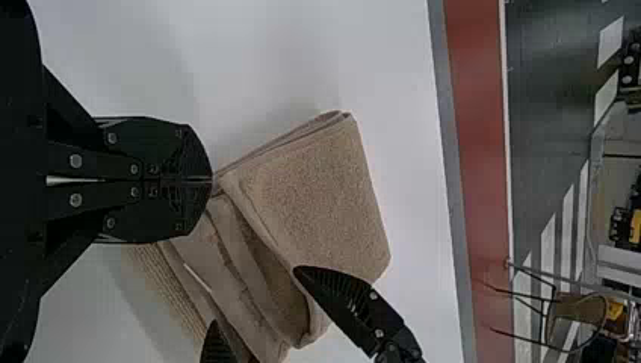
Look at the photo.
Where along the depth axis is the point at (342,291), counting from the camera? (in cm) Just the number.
24
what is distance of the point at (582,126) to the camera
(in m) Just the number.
4.93
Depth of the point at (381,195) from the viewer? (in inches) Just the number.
16
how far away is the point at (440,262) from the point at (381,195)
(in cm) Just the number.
21
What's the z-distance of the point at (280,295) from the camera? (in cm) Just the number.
28
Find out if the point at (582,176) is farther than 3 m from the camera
Yes
